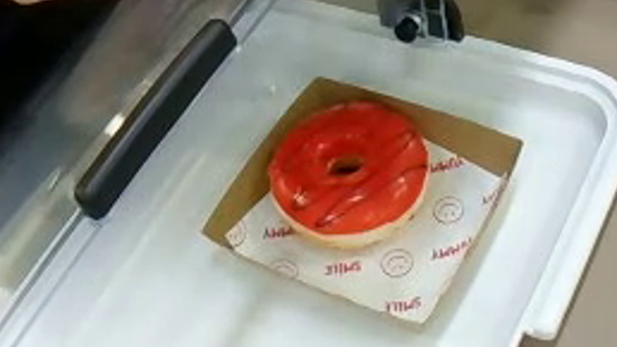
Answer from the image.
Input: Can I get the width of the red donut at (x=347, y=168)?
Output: 91 mm
